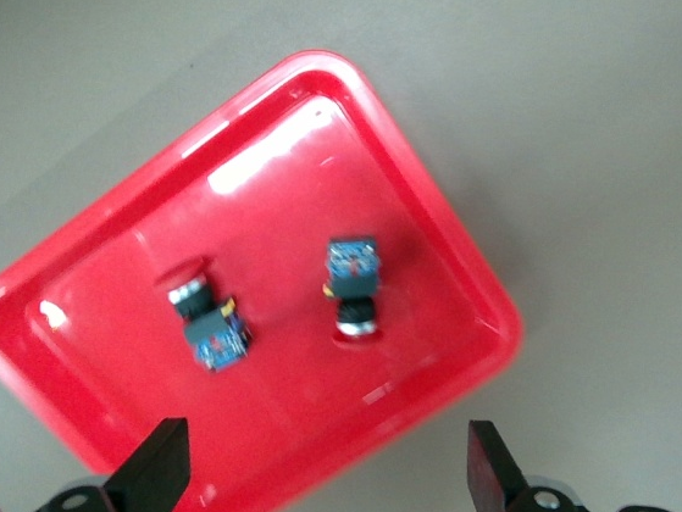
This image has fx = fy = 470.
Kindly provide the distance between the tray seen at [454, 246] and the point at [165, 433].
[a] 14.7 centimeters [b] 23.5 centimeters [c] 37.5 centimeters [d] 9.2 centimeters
[b]
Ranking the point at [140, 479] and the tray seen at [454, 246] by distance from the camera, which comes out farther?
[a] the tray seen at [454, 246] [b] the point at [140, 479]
[a]
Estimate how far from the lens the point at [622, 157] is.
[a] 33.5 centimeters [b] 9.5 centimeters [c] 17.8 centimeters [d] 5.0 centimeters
[a]
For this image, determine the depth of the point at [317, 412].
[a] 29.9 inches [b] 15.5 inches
[b]
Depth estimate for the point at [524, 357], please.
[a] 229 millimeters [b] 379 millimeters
[b]
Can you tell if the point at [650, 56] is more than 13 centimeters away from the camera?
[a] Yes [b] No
[a]
